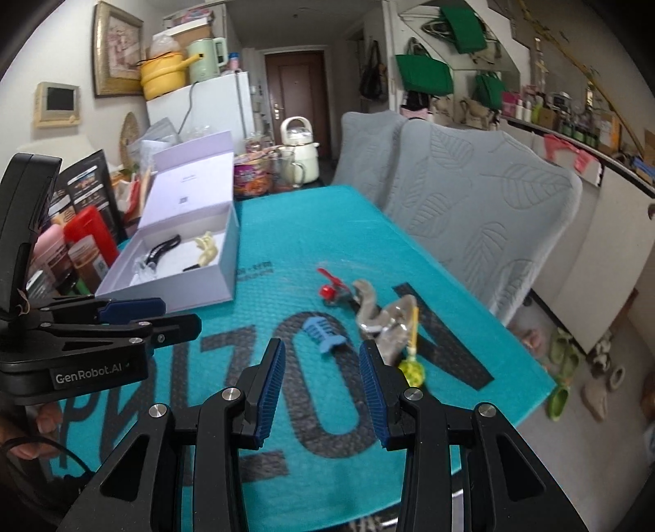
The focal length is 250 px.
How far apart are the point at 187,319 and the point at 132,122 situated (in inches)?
36.66

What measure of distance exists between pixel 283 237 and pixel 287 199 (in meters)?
0.155

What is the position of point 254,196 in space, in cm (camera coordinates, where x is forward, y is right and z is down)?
(65.0, -18.5, -22.8)

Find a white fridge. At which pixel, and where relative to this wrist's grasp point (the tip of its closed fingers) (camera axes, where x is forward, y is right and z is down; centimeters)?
(205, 111), offset (74.4, -53.3, -80.5)

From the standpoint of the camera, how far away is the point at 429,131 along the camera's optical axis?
467 mm

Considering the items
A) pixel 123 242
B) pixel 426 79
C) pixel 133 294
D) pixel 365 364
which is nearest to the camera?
pixel 365 364

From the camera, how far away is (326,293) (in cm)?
29.6

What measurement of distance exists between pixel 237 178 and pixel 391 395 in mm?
662

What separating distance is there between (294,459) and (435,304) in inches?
8.94

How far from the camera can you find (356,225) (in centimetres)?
44.3

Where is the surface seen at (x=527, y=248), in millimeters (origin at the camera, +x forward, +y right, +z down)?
(291, 318, -48)

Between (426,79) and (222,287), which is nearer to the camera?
(222,287)

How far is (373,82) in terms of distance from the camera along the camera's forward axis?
1680 mm

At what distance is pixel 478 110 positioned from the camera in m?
1.573

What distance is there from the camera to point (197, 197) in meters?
0.460

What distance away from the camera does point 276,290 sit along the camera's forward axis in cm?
32.8

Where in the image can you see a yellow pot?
(162, 76)

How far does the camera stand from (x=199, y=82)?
2.584 feet
